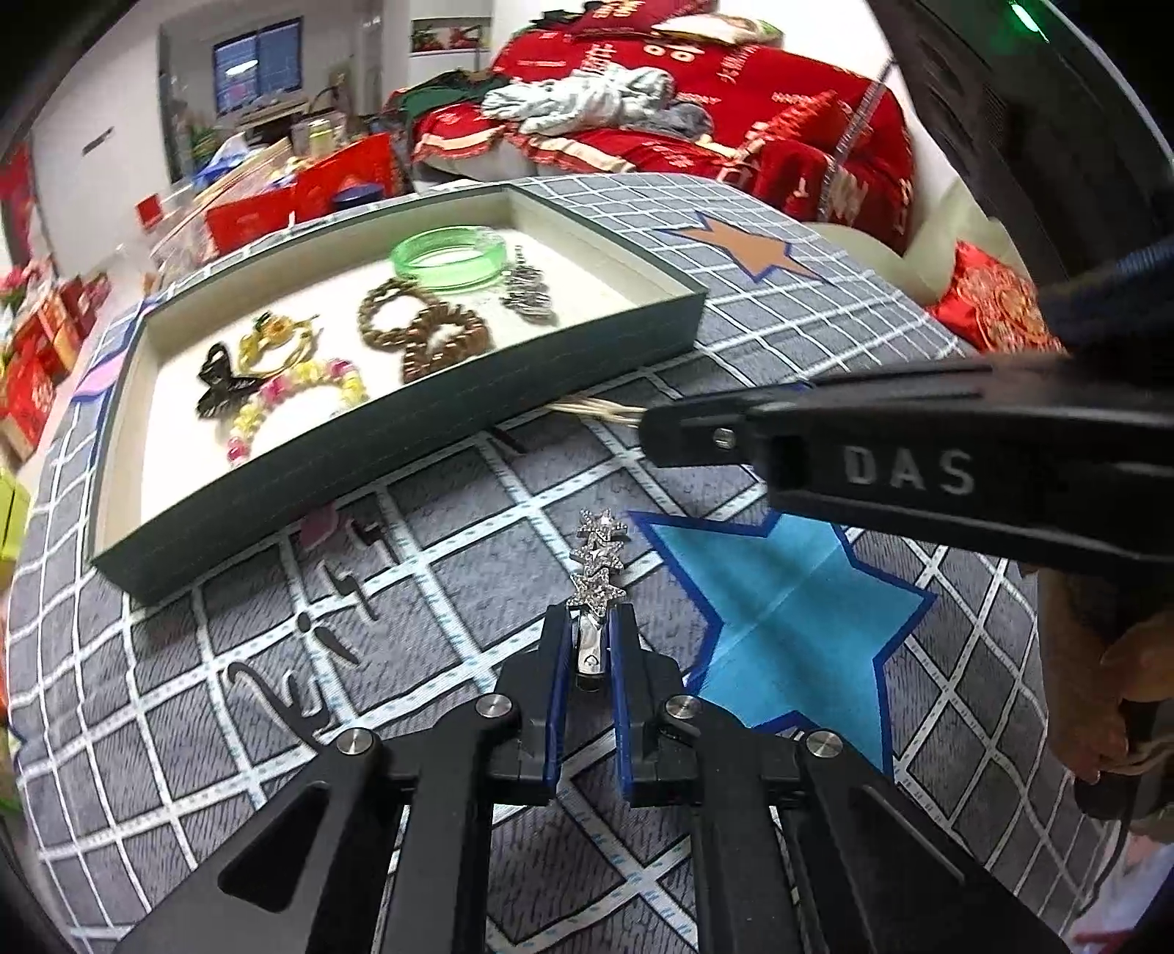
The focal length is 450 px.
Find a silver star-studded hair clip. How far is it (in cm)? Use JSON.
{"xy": [601, 548], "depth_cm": 15.0}
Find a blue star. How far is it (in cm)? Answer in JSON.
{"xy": [805, 624], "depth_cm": 14.1}
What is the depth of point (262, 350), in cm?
19.0
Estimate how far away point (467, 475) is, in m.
0.161
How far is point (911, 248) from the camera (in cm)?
83.7
